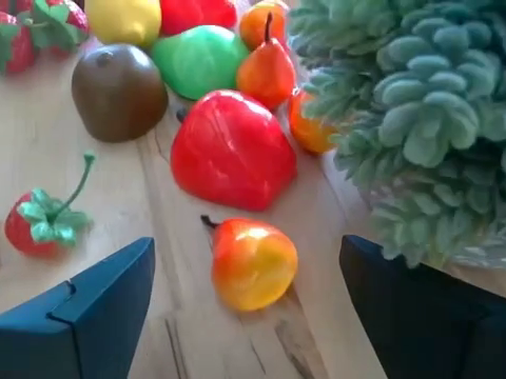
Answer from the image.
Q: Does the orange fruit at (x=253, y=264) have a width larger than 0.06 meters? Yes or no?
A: no
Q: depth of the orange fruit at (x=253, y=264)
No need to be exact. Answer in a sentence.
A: It's about 0.11 meters away.
